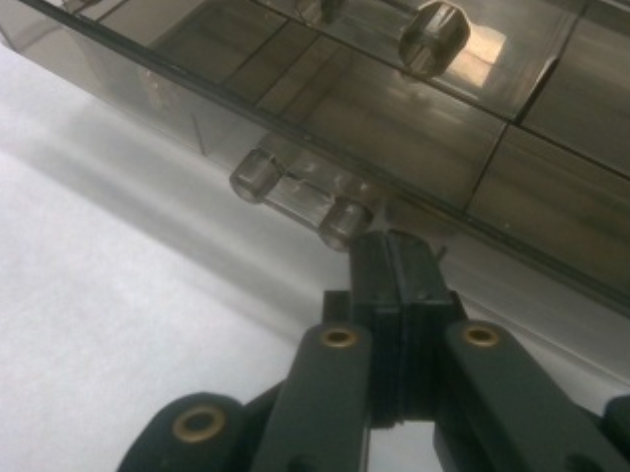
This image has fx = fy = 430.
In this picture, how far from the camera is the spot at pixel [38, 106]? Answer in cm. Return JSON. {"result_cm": 18.6}
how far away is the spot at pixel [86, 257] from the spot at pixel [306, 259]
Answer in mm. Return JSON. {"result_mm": 76}
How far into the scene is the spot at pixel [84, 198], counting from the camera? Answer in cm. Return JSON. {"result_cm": 16.6}
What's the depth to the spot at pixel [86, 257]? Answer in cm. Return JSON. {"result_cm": 15.6}
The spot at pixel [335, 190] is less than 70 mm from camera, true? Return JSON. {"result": false}
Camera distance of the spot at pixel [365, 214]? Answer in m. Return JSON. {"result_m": 0.097}
